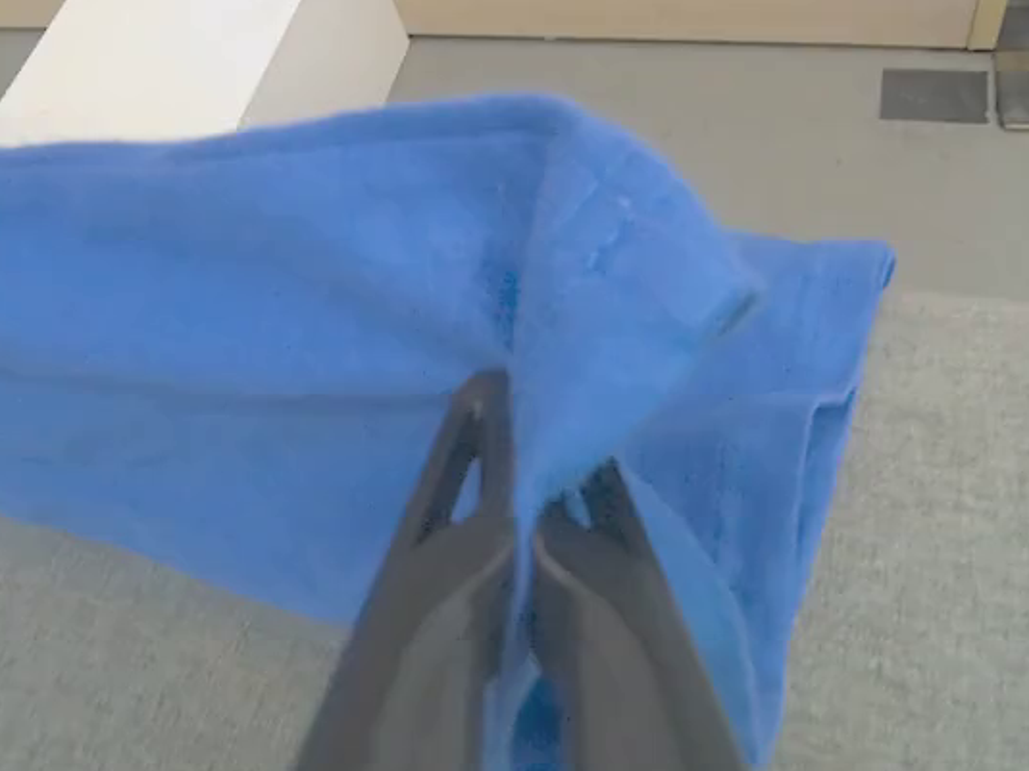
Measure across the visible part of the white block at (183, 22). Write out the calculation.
Actual size ≈ 28.4 cm
Edge pixels: (49, 27), (397, 15)
Size in the image = sqrt((397 - 49)^2 + (27 - 15)^2) = 348 px
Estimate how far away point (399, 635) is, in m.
0.07
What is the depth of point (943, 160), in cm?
66.5
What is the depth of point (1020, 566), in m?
0.19
